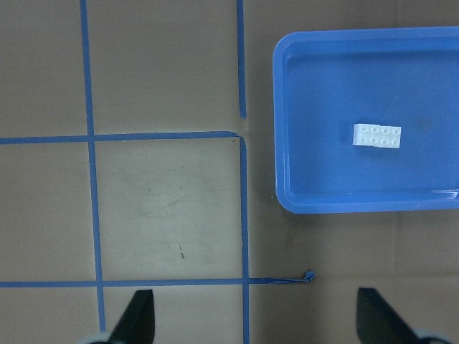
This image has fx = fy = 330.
Which way must you shift to be aligned with the small white square plastic brick located at 375,135: left or right? right
Compute the distance along the gripper's forward axis from the finger tips to the small white square plastic brick located at 375,135. [cm] Leave out the unit. 35.0
